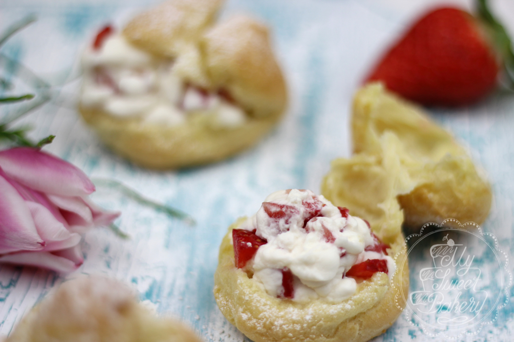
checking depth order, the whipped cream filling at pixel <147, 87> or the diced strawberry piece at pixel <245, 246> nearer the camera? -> The closer one is the diced strawberry piece.
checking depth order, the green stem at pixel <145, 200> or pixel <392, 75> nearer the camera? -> The closer one is the green stem at pixel <145, 200>.
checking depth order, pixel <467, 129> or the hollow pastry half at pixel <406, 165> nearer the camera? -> The closer one is the hollow pastry half at pixel <406, 165>.
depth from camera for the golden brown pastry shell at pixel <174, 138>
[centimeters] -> 25.4 cm.
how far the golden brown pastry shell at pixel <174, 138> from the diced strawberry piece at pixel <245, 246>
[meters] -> Estimated: 0.070 m.
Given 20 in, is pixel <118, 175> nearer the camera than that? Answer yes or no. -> Yes.
